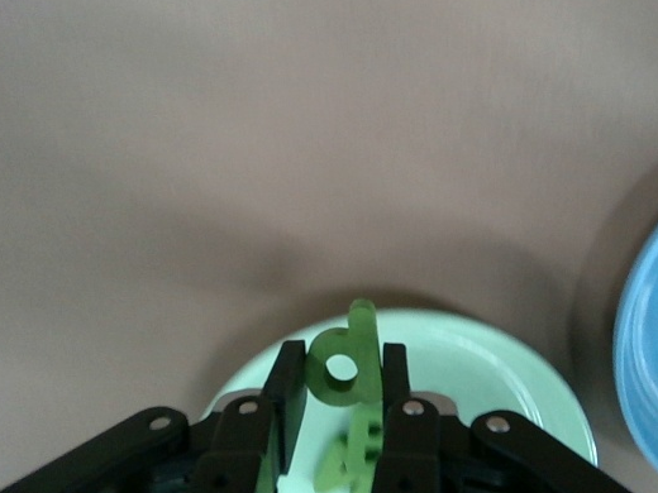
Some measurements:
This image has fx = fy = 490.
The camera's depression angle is 73 degrees.
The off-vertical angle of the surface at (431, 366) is 84 degrees.
